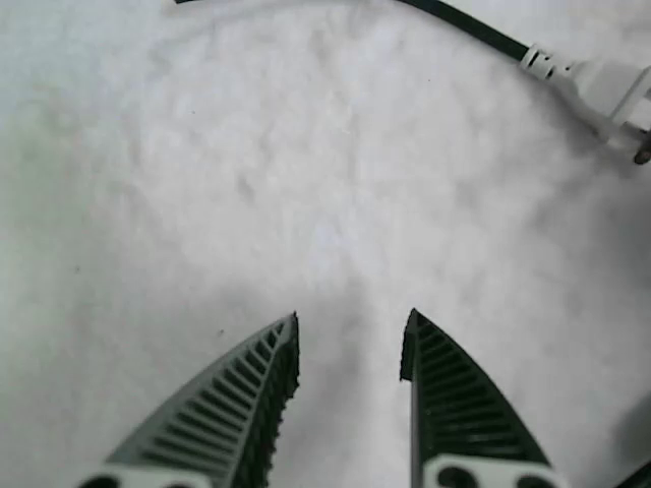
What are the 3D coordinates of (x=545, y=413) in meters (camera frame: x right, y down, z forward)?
(0.061, 0.046, 0.124)

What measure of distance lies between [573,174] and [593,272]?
1.10 inches

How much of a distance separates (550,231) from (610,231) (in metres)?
0.016

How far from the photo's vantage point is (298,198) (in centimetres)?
13.3

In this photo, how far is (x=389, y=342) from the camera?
12.7cm

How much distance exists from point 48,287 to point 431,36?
13.2 centimetres

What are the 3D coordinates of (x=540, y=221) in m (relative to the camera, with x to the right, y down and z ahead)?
(0.062, -0.005, 0.130)

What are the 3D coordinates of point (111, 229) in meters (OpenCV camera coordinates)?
(-0.059, -0.003, 0.134)

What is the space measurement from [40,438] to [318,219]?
3.81 inches

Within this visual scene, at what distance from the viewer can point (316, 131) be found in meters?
0.135

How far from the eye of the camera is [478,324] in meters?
0.127

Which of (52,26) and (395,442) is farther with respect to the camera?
(52,26)

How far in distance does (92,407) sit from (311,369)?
0.061m

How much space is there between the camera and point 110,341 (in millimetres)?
129

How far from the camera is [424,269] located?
0.129 metres

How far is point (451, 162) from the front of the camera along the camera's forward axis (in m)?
0.132

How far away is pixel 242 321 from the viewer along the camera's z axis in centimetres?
12.9

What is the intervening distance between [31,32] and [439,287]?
5.75 inches

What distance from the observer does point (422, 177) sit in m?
0.132
